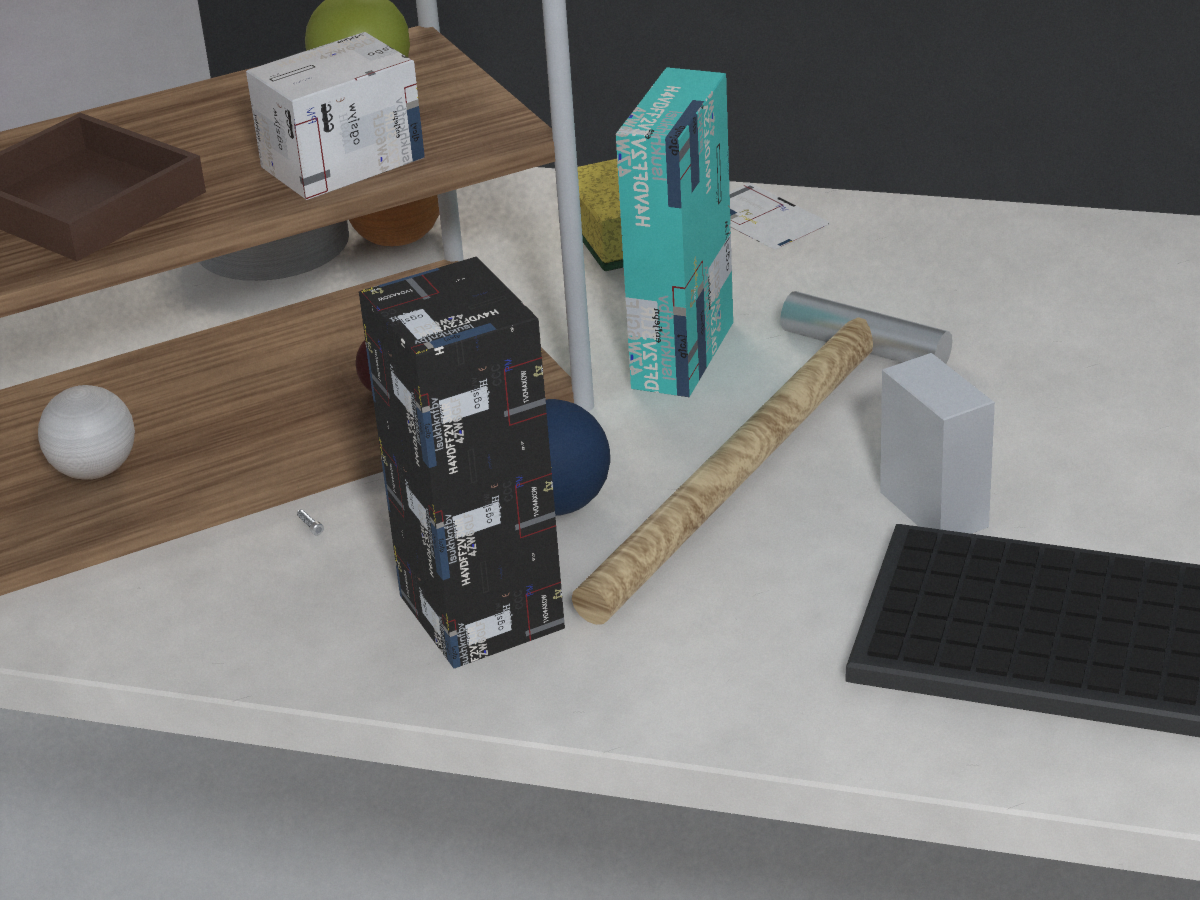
[INFO] the box near (x=936, y=445) z distance from camera: 126cm.
[INFO] direct distance the box near (x=936, y=445)–pixel (x=175, y=493): 45cm.
[INFO] the hammer near (x=757, y=438) distance from viewpoint: 135cm.
[INFO] pixel (x=1132, y=690) vs the ball near (x=86, y=432) nearer: Pixel (x=1132, y=690).
[INFO] farther from camera (pixel (x=437, y=402) vs pixel (x=175, y=493)): Pixel (x=175, y=493).
[INFO] pixel (x=851, y=182) z-depth: 189cm.
